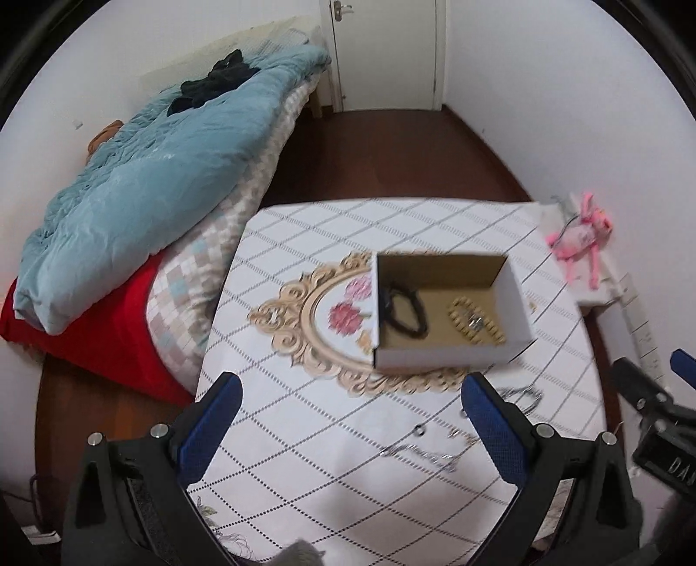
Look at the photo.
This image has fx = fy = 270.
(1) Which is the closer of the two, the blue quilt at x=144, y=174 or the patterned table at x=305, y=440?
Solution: the patterned table
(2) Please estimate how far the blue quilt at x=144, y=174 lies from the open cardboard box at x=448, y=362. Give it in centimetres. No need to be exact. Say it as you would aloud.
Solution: fifty-six centimetres
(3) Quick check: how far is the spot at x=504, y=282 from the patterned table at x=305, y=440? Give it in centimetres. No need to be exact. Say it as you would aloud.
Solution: thirty-one centimetres
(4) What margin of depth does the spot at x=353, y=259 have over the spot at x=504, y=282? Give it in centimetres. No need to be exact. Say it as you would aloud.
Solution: nine centimetres
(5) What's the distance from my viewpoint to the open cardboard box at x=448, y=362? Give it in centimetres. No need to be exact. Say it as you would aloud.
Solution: twenty-eight centimetres
